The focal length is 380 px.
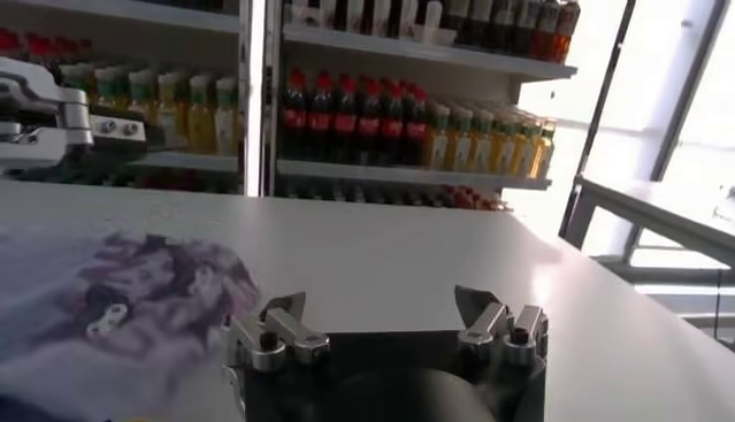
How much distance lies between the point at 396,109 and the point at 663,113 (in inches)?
65.22

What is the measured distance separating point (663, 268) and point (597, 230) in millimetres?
588

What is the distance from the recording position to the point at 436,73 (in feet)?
4.713

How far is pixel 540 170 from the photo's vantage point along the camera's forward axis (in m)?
1.243

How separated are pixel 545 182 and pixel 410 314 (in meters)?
1.074

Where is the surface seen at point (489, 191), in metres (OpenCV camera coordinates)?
(0.485, -0.077, 1.510)

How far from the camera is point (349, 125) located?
1107mm

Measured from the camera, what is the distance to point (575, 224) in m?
1.122

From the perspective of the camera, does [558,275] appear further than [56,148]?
Yes

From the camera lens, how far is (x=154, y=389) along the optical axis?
230mm

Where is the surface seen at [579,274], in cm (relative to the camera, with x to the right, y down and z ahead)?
(26.4, 7.9, 46.9)

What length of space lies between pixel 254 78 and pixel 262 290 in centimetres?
70.1

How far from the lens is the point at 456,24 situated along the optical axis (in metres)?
1.098

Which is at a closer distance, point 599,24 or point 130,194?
point 130,194

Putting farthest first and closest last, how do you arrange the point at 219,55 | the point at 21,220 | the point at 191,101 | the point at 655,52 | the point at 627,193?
the point at 655,52 → the point at 219,55 → the point at 191,101 → the point at 627,193 → the point at 21,220

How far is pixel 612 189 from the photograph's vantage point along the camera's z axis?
3.190 feet

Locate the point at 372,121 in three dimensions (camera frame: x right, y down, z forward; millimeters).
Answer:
(14, -260, 1112)

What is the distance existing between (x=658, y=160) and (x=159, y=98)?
7.500 feet

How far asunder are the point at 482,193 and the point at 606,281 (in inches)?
39.60

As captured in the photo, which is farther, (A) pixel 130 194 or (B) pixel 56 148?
(A) pixel 130 194

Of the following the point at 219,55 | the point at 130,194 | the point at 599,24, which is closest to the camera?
the point at 130,194

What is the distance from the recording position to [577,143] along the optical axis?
6.010 feet

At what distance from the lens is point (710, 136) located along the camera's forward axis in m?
1.987
